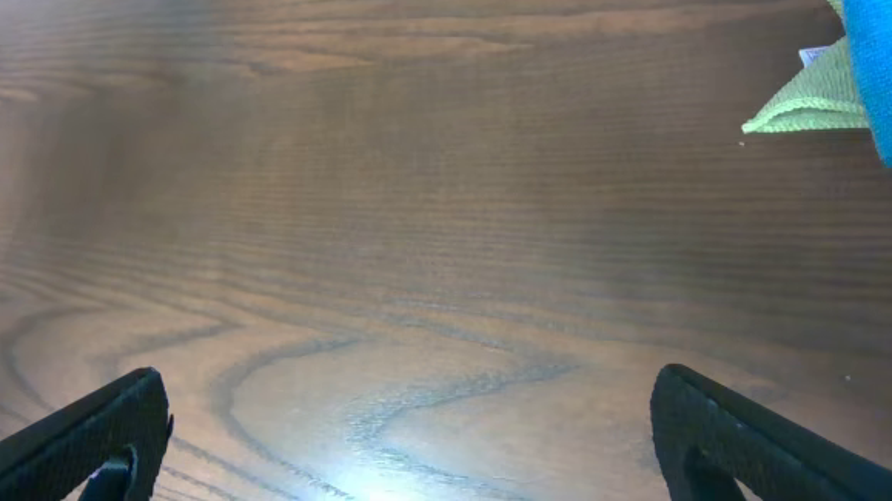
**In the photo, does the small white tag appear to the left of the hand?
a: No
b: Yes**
a

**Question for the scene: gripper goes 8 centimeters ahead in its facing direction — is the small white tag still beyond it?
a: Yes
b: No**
a

